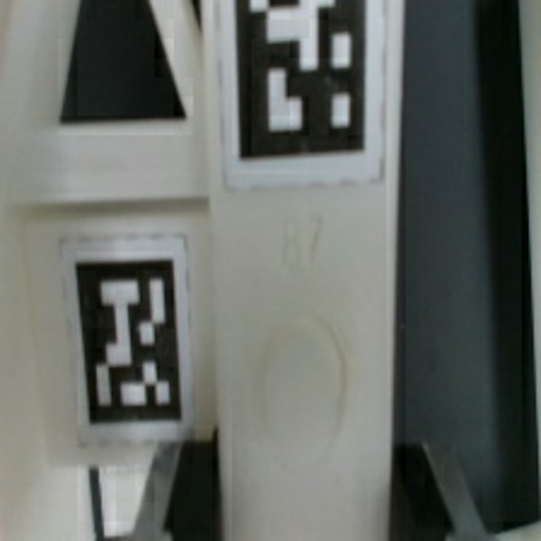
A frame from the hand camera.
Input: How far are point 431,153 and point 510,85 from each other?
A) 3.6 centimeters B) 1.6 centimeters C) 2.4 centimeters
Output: A) 3.6 centimeters
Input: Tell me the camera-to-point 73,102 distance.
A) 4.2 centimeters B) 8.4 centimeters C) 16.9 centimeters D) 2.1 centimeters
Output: C) 16.9 centimeters
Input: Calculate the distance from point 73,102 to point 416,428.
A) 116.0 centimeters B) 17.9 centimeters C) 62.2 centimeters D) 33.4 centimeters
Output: B) 17.9 centimeters
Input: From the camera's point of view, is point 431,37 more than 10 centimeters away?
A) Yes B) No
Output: A) Yes
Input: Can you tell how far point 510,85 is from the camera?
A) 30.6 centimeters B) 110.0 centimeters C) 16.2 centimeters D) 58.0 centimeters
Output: C) 16.2 centimeters
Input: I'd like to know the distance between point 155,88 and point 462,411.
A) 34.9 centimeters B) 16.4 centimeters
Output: B) 16.4 centimeters
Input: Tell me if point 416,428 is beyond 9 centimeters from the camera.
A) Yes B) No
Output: A) Yes
